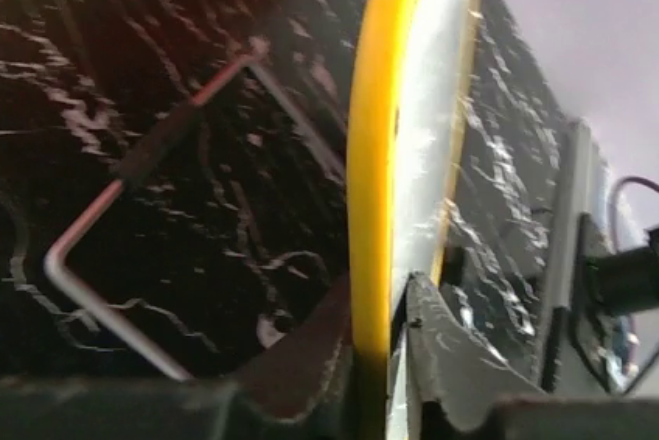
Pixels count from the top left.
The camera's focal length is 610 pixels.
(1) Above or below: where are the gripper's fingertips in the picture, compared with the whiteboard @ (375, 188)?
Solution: Below
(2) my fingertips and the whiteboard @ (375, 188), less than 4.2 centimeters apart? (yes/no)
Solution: No
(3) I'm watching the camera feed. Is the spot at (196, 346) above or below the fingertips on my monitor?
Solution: Below
